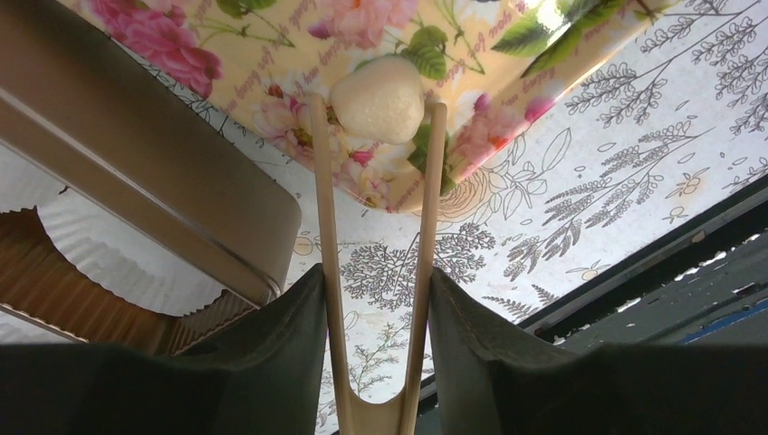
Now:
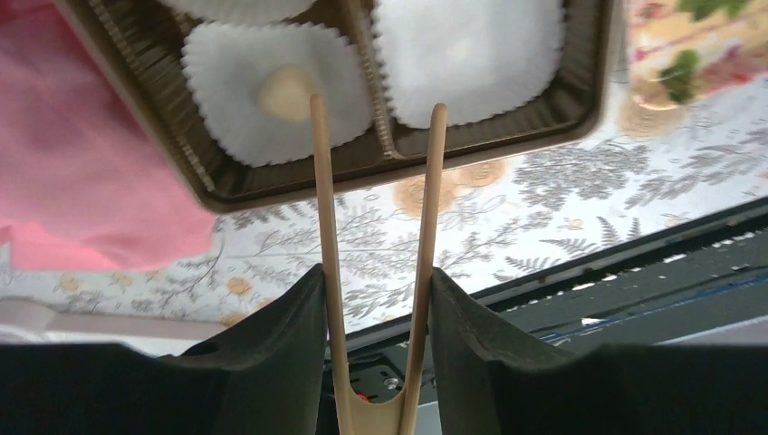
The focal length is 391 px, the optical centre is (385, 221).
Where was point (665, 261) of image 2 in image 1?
[618, 311]
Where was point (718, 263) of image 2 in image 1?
[702, 292]
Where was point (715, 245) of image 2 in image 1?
[678, 278]
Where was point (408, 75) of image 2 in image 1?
[152, 268]
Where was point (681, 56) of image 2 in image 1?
[416, 136]
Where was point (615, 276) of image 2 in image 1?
[564, 339]
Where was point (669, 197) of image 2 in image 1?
[556, 254]
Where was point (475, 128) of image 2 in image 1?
[208, 313]
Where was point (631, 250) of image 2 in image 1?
[561, 312]
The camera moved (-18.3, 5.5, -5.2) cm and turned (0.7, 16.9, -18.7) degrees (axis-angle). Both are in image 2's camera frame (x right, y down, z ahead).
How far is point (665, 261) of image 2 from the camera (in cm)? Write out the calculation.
Match in image 1: (618, 311)
Lens distortion: small
Corrected for the turn = (618, 311) rotated by (-0.7, -16.9, 18.7) degrees = (448, 352)
Parallax in x = 448 - 665 = -217 px
Pixels from centre = 448 - 385 = 63 px
Depth = (focal length * move right - pixels from centre * move ahead) / parallax = (391 * (-18.3) - 63 * (-5.2)) / (-217) = (-7155.3 - (-327.6)) / (-217) = -6827.7 / (-217) = 31.5 cm
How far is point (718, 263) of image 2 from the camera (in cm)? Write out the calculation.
Match in image 1: (702, 292)
Lens distortion: small
Corrected for the turn = (702, 292) rotated by (-0.7, -16.9, 18.7) degrees = (514, 352)
Parallax in x = 514 - 718 = -204 px
Pixels from centre = 514 - 385 = 129 px
Depth = (focal length * move right - pixels from centre * move ahead) / parallax = (391 * (-18.3) - 129 * (-5.2)) / (-204) = (-7155.3 - (-670.8)) / (-204) = -6484.5 / (-204) = 31.8 cm
